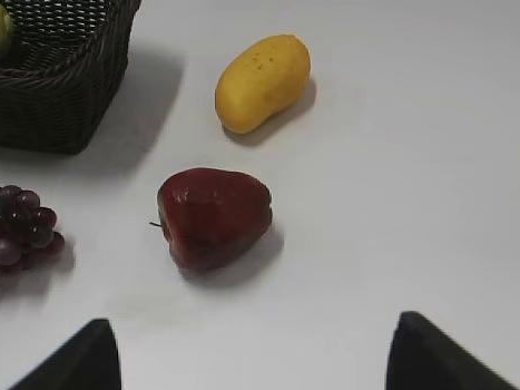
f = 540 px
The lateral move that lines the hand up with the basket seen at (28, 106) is 16.8 centimeters left.
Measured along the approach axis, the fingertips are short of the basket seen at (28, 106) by 33.0 centimeters.
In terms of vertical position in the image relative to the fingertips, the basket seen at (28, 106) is further up.
